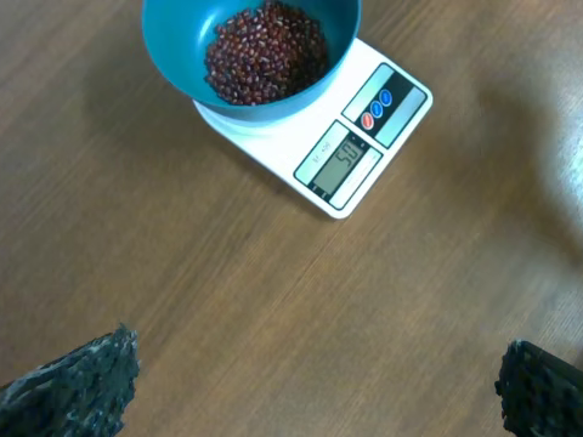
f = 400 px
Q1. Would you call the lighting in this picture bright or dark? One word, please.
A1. Bright

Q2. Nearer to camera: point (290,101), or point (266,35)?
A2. Point (290,101) sits closer.

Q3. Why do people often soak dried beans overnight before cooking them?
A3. Soaking softens the beans so they cook faster and more evenly.

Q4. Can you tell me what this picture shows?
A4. A blue bowl of small, shiny, dark red beans or grains sits on a white digital scale on a brown wood-look surface, with dark gripper tips at the lower edges.

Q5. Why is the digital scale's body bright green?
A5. It isn't green; it's white.

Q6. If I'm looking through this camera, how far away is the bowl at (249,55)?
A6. The camera is 357 millimeters from the bowl at (249,55).

